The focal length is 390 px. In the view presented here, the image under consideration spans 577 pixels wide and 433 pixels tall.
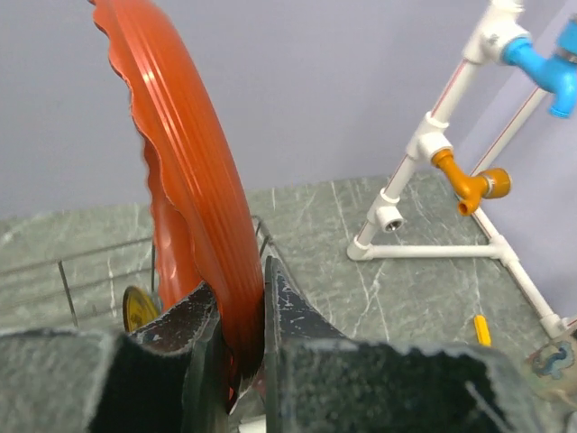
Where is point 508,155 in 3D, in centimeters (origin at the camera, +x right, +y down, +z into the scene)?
(49.2, -13.7, 89.5)

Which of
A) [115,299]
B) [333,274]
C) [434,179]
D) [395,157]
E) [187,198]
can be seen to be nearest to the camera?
[187,198]

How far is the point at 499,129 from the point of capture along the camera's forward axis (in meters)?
0.90

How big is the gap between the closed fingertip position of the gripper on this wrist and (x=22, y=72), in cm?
50.4

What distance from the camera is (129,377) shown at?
33 mm

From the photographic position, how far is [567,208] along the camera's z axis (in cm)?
80.0

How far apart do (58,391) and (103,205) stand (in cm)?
73.6

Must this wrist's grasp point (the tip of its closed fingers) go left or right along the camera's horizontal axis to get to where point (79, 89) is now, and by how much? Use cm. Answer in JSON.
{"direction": "left", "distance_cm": 27.4}

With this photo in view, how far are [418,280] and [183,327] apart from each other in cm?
75.5

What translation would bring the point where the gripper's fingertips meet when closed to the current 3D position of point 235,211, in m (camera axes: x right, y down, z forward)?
(0.000, -0.020, -0.050)

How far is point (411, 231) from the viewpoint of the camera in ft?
2.84

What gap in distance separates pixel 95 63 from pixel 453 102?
0.47 meters

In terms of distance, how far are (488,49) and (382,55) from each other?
0.908 feet

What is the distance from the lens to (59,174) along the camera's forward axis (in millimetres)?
608

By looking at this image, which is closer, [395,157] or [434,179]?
[395,157]

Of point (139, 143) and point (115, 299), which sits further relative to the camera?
point (139, 143)

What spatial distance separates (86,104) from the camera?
0.54 m

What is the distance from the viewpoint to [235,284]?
0.10m

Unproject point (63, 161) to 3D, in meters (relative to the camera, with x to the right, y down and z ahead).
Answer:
(-0.354, -0.087, 0.591)

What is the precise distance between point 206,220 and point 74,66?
519 mm

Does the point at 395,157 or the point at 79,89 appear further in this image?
the point at 395,157

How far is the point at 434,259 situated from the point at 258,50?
542mm

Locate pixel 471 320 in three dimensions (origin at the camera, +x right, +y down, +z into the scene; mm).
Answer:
(340, 195, 741)

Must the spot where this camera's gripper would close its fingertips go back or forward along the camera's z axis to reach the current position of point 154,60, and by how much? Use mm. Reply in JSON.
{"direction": "back", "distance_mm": 56}

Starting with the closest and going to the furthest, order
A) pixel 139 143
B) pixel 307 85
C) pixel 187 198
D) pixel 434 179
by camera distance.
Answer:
pixel 187 198, pixel 139 143, pixel 307 85, pixel 434 179

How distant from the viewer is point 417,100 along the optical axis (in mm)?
822

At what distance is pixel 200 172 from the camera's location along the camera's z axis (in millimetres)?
92
